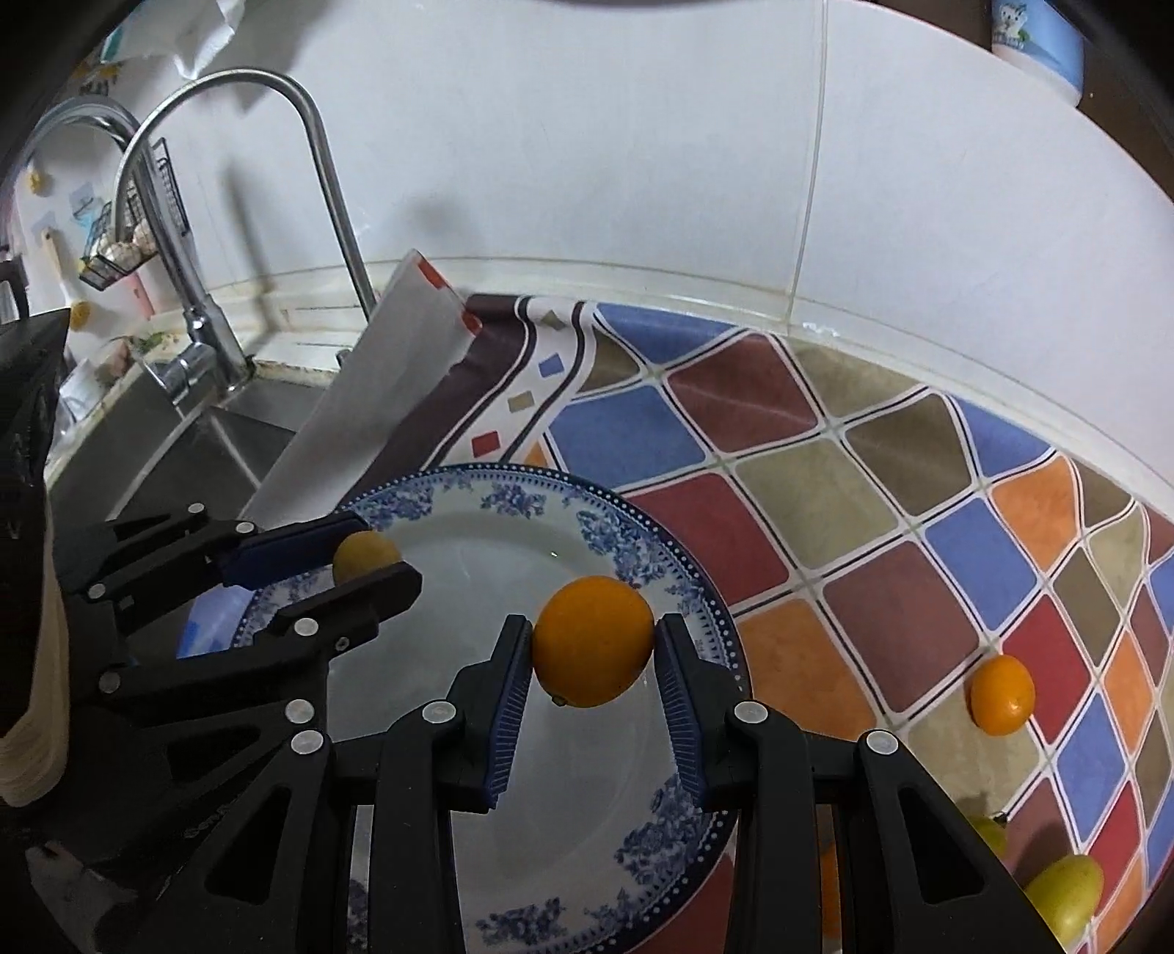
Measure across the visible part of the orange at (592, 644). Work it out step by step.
Physical size ≈ 3.5 cm
Edge pixels: (592, 576), (592, 706)
Apparent size = 706 − 576 = 130 px
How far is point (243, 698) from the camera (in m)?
0.076
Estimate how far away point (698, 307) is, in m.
0.237
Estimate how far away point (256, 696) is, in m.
0.078
